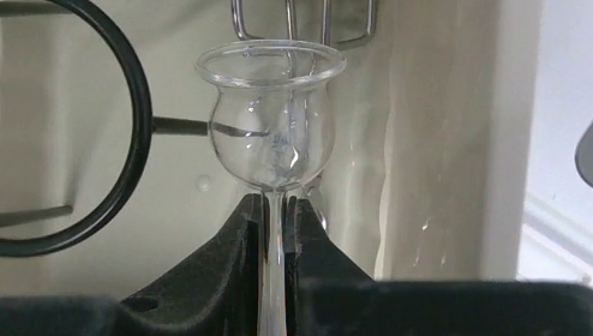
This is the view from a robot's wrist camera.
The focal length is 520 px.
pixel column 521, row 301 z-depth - 35 mm
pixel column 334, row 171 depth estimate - 277 mm
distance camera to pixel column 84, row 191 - 278 mm
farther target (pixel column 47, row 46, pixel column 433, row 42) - pixel column 47, row 46
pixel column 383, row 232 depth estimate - 281 mm
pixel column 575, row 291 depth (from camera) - 36 mm
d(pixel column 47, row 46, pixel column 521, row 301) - 277 mm
